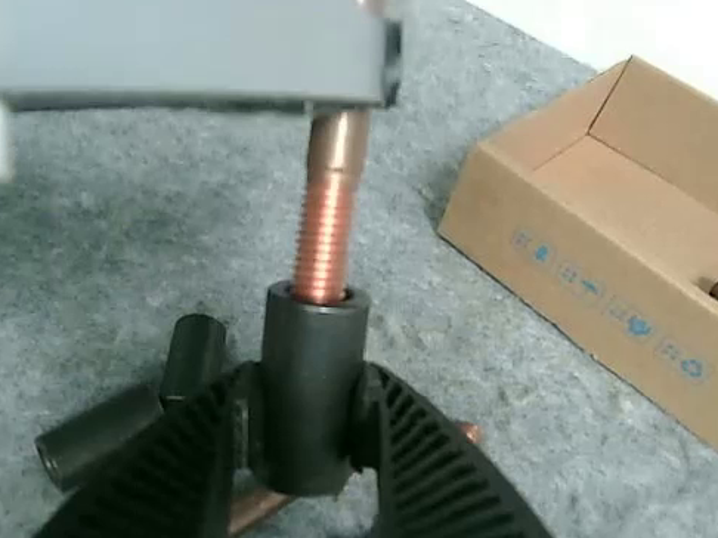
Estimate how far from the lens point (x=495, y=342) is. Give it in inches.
10.4

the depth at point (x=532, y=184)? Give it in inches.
9.9

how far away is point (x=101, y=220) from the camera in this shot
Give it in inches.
10.3

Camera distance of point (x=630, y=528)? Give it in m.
0.220

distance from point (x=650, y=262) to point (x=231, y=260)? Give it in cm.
15.4

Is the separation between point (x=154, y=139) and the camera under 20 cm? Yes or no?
no

